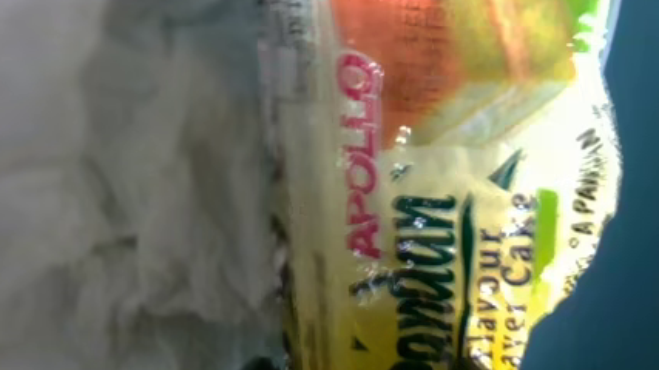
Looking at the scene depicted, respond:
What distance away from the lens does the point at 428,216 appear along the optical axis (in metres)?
0.088

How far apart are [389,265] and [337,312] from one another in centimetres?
1.2

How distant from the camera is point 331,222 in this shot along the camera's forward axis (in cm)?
8.8

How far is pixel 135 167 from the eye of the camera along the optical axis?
0.108 metres

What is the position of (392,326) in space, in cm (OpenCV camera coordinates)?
(1.1, 2.5, 8.7)

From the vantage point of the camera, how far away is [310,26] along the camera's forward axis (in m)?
0.085

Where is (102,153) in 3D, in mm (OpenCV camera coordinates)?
(-47, -7, 108)

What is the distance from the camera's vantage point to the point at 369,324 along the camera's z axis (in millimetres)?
87

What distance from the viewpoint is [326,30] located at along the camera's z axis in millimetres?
85

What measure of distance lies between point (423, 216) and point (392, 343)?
0.023 metres

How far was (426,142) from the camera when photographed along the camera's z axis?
89mm

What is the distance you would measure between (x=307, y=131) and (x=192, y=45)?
38mm

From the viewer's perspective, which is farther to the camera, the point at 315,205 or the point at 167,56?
the point at 167,56

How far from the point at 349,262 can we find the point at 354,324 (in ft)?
0.036

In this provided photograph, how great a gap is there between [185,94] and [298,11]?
0.035 meters

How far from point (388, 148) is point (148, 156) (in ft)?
0.170

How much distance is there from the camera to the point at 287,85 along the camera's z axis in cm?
8.6

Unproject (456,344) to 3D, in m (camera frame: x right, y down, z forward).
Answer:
(0.023, 0.028, 0.087)

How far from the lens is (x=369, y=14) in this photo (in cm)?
8.6
